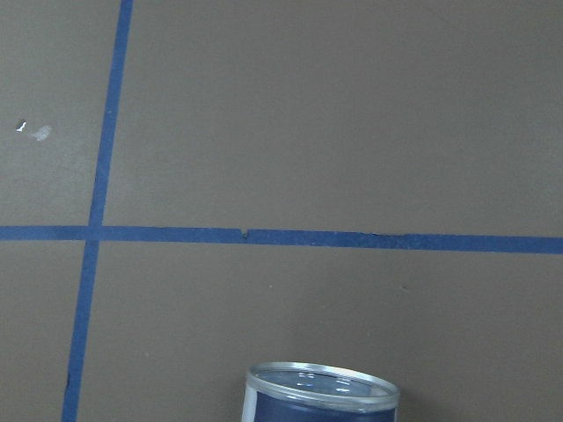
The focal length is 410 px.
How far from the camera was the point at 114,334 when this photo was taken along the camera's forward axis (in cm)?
25.8

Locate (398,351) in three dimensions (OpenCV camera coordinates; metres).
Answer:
(0.069, 0.082, 0.240)

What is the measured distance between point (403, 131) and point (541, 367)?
0.529 ft

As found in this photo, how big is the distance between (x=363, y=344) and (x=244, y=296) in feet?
0.25

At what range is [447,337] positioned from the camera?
9.43 inches

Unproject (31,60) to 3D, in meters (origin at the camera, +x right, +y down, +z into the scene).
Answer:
(-0.187, -0.114, 0.304)

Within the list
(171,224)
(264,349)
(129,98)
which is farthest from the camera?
(129,98)

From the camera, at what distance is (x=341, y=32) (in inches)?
11.19

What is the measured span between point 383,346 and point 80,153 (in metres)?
0.24

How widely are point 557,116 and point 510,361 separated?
6.12 inches

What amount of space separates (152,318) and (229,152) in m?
0.12

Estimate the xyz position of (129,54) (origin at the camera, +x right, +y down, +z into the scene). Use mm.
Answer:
(-110, -115, 296)

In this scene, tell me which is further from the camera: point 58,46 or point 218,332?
point 58,46

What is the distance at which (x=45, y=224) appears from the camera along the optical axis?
27.7 cm

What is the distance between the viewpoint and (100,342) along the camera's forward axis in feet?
0.85

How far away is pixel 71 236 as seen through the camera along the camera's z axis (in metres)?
0.27

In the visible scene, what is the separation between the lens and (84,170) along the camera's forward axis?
0.28 metres

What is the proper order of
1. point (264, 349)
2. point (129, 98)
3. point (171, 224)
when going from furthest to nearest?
1. point (129, 98)
2. point (171, 224)
3. point (264, 349)

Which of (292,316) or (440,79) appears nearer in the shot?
(292,316)

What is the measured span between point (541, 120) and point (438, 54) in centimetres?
7.8

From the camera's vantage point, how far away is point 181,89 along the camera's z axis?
287 mm

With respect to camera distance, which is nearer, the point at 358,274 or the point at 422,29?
the point at 358,274

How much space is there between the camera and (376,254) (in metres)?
0.25
